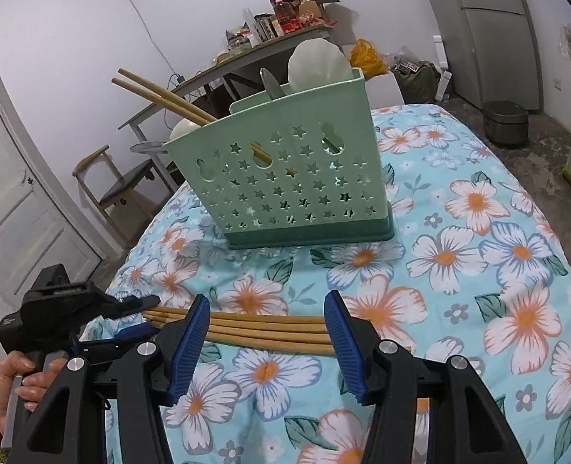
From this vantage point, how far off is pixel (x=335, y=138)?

17.4 cm

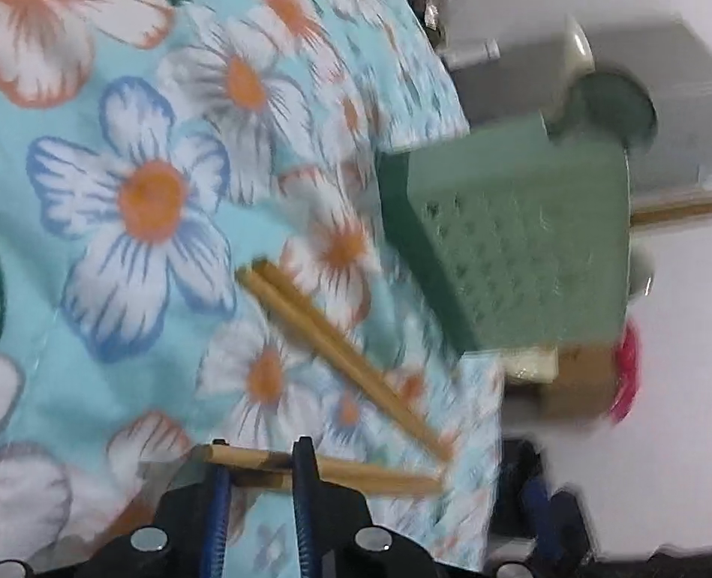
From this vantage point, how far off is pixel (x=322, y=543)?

7.7 cm

